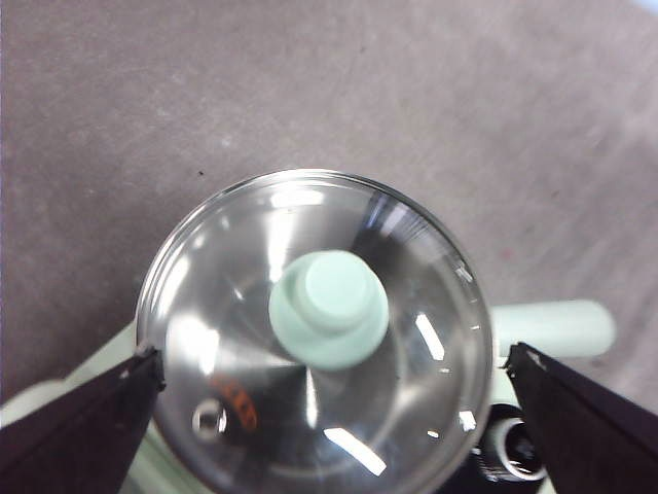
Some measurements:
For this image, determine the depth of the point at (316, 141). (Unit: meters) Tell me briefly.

From where the picture was taken, the point at (316, 141) is about 0.433 m away.

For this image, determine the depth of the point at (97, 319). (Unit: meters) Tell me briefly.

From where the picture was taken, the point at (97, 319) is about 0.335 m away.

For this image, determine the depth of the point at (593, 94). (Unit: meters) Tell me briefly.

From where the picture was taken, the point at (593, 94) is about 0.510 m away.

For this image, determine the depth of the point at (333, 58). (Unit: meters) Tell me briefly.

From where the picture was taken, the point at (333, 58) is about 0.482 m away.

